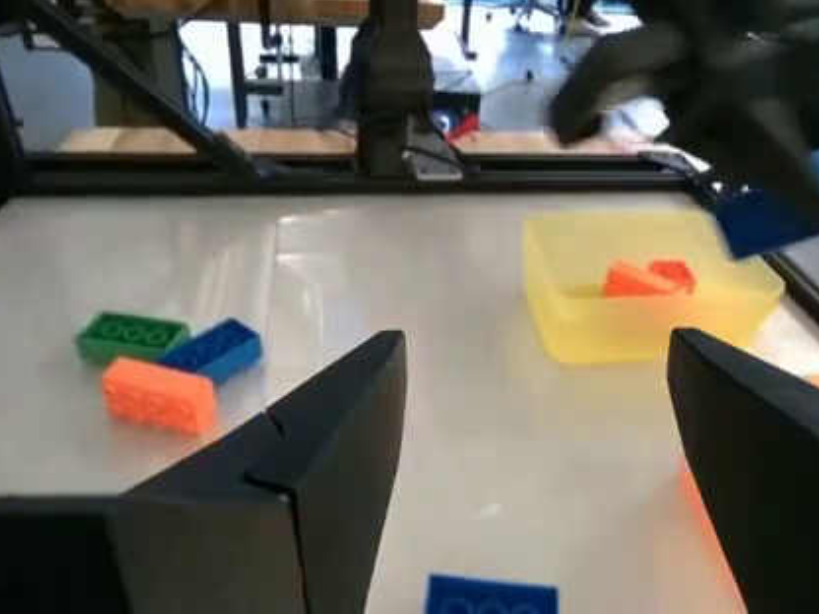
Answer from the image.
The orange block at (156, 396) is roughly 3.7 centimeters across.
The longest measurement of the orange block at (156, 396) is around 6.9 centimeters.
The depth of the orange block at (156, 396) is 38.1 centimeters.
